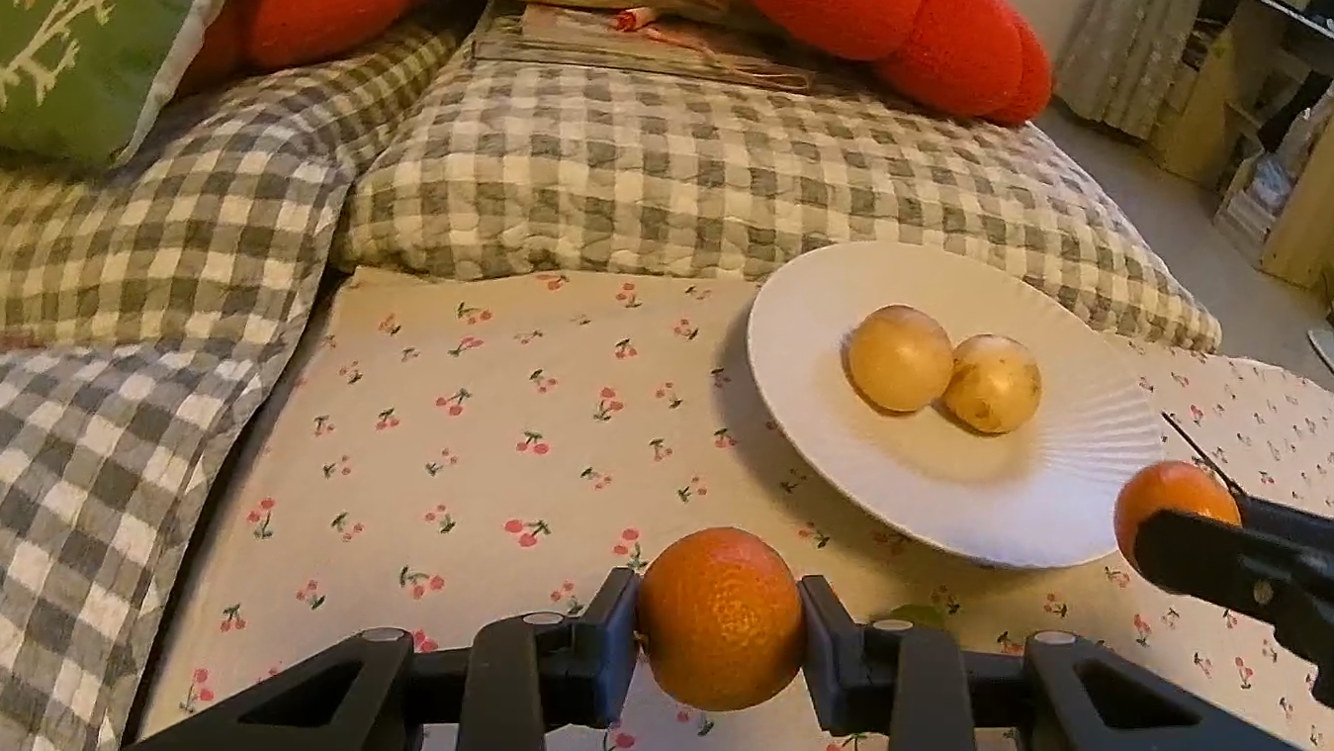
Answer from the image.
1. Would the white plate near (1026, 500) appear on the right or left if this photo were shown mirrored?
Left
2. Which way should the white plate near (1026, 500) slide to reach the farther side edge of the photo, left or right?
Left
